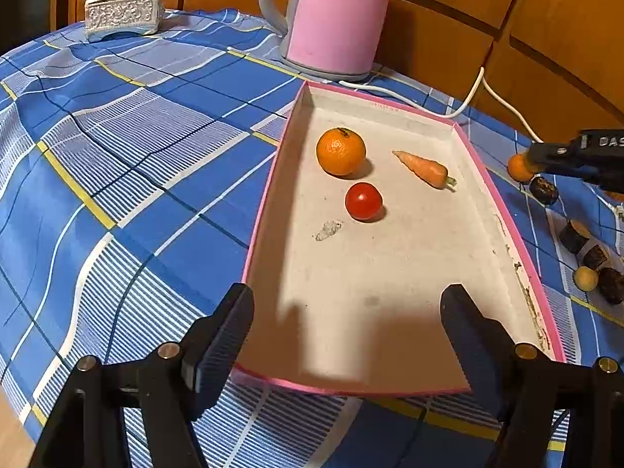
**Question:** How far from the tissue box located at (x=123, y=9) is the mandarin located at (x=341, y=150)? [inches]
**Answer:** About 22.2 inches.

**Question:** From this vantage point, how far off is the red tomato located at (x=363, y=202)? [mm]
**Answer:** 212 millimeters, roughly.

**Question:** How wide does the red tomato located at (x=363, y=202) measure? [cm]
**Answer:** 2.7 centimeters

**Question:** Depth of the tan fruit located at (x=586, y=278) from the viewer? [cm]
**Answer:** Estimated at 24.4 centimeters.

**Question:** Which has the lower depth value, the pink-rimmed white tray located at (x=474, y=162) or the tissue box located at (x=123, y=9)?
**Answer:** That's the pink-rimmed white tray.

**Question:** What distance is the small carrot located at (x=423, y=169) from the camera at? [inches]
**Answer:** 11.1 inches.

